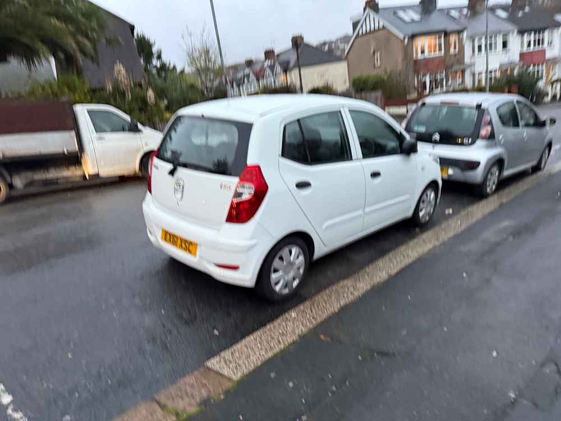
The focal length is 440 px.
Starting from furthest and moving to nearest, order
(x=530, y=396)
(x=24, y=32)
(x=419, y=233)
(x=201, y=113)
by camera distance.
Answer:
(x=24, y=32)
(x=419, y=233)
(x=201, y=113)
(x=530, y=396)

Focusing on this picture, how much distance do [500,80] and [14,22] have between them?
3300 centimetres

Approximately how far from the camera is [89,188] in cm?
922

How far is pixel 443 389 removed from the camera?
288cm

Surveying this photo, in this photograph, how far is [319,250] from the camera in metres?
4.28

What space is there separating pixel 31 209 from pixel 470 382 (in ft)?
24.2

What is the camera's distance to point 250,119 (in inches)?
145

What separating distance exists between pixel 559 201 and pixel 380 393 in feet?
18.1

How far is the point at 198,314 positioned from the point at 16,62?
1722 cm

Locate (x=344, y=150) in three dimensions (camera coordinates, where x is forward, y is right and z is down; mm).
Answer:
(4375, 637, -593)

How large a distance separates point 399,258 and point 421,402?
2.28m

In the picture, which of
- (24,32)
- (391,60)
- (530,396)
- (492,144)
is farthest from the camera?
(391,60)

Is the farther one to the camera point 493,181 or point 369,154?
point 493,181

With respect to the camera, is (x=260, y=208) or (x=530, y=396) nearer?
(x=530, y=396)

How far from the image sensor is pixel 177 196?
392cm

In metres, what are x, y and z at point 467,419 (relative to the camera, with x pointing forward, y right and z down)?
(2.64, 1.12, 1.25)

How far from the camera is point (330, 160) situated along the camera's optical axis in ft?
13.8

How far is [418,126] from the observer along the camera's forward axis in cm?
751

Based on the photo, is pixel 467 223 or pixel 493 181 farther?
pixel 493 181

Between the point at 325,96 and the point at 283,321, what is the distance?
92.2 inches

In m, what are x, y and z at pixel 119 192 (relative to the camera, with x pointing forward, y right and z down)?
(8.56, -3.13, -0.34)

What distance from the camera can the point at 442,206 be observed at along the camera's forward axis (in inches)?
268

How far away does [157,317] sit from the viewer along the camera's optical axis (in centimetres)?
376
